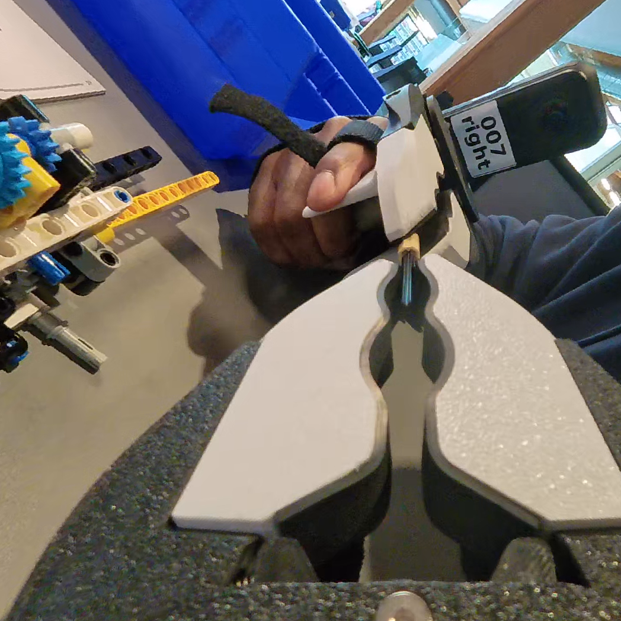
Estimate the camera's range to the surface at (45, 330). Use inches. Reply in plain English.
The z-distance from the camera to the surface at (45, 330) is 6.6 in.
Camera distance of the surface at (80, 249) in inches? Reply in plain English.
The z-distance from the camera to the surface at (80, 249) is 6.4 in.
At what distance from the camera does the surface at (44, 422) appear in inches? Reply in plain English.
The surface at (44, 422) sits 6.1 in from the camera.
